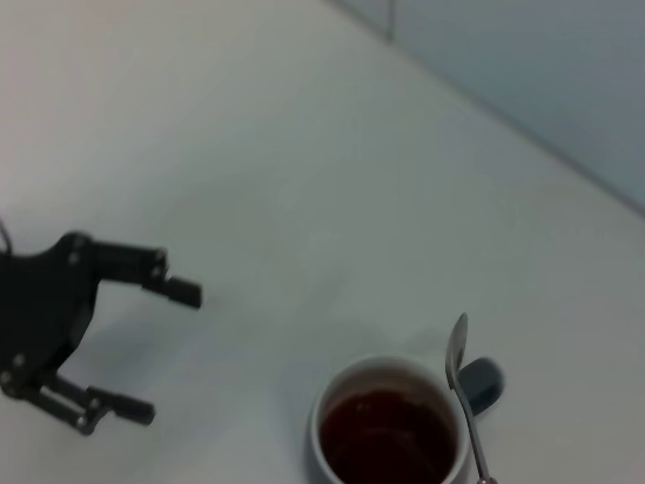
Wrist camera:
the surface at [544, 145] camera range ... 0.55 m.
the surface at [408, 161] observed depth ... 0.55 m.
extra camera distance the surface at [182, 118] compared to the surface at [229, 322] ... 0.10 m.
the surface at [364, 247] camera range ... 0.51 m.
the surface at [452, 316] depth from viewpoint ... 0.48 m.
the surface at [551, 277] distance to camera ... 0.49 m.
